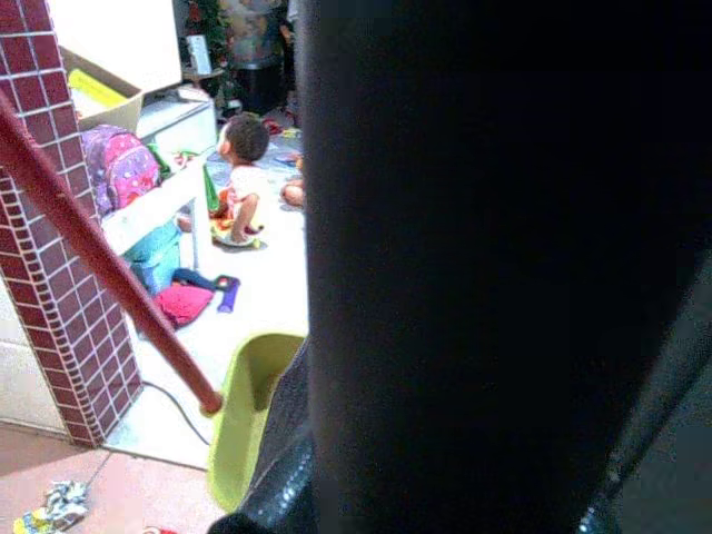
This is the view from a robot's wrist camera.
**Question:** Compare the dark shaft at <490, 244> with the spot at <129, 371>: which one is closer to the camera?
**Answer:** dark shaft at <490, 244>

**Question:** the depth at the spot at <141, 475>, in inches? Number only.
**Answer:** 36

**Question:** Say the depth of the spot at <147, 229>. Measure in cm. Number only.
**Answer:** 109

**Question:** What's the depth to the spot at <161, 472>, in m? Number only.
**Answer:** 0.93

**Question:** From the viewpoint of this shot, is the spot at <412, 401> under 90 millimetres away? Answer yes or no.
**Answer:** Yes.

